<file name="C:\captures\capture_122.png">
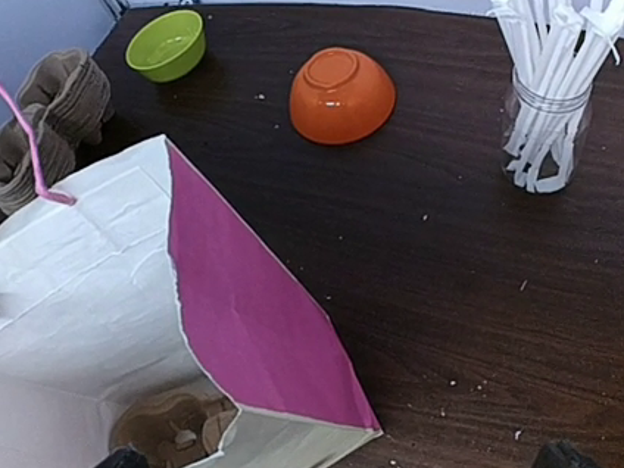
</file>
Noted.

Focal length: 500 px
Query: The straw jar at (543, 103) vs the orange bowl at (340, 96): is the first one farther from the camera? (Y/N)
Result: N.
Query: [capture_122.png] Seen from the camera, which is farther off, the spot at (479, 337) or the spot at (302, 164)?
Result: It's the spot at (302, 164).
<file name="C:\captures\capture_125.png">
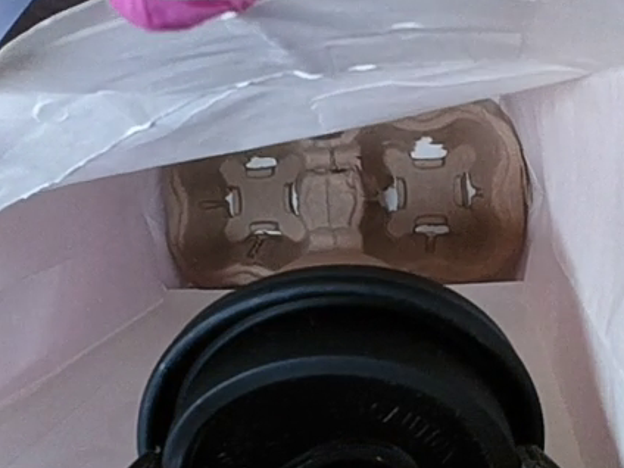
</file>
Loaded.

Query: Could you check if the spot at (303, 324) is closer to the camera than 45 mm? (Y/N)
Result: N.
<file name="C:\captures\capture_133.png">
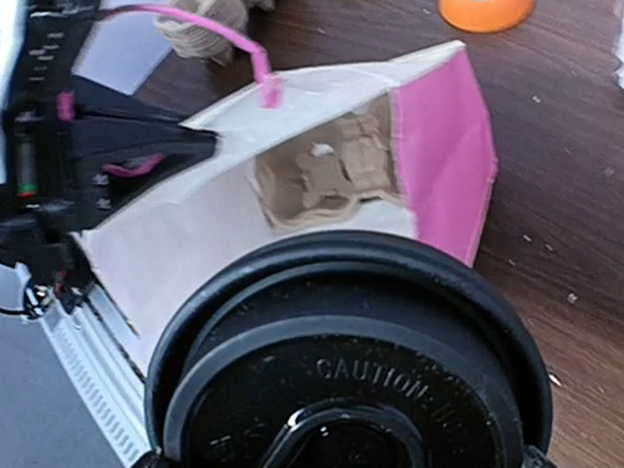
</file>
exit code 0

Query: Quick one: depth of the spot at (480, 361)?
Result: Roughly 81 mm.
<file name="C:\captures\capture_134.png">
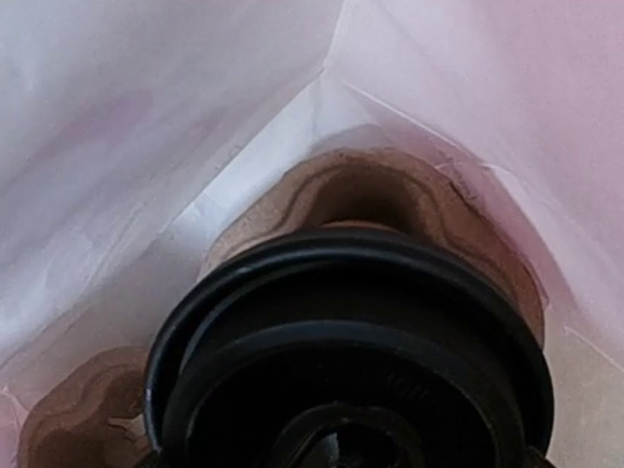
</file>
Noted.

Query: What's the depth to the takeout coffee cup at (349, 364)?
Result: Roughly 84 mm from the viewpoint.
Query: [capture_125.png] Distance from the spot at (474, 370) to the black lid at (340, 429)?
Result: Close to 27 mm.
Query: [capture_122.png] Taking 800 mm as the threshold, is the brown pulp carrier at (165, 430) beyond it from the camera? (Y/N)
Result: N.
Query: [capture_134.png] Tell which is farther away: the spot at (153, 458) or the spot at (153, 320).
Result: The more distant is the spot at (153, 320).
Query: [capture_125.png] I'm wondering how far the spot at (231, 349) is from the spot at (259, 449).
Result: About 19 mm.
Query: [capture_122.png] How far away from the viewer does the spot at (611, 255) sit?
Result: I'd estimate 379 mm.
